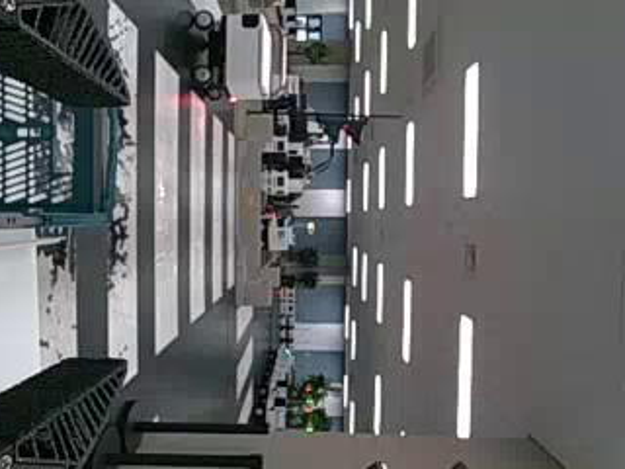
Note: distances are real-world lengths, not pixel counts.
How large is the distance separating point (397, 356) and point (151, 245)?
5.273m

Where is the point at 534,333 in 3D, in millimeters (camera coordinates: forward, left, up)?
(2982, -1517, -678)

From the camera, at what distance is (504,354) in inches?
134.07

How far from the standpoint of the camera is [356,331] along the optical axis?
11.649 m

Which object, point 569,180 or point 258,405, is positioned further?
point 258,405

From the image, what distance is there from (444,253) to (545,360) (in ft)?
7.035

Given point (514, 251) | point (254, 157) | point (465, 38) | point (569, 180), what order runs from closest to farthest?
point (569, 180)
point (514, 251)
point (465, 38)
point (254, 157)

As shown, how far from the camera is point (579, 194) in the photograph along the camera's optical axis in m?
2.513

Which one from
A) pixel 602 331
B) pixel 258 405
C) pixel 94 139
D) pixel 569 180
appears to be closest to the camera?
pixel 94 139

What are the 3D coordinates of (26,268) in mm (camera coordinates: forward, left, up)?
(540, 381, -46)

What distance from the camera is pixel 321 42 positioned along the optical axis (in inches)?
521.67

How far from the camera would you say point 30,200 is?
0.438 metres

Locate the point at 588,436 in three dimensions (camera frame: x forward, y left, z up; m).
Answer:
(2.408, -1.520, -1.117)

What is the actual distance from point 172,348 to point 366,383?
731.5 cm

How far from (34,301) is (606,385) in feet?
8.718

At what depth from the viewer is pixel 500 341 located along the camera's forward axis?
136.11 inches

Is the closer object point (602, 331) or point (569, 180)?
point (602, 331)

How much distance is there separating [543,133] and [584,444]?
1.903m

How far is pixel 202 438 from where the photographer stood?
9.309 ft

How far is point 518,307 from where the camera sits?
3.208m

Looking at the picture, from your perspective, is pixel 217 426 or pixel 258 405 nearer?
pixel 217 426

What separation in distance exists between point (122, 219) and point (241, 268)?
4.211m

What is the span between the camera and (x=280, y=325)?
43.785ft
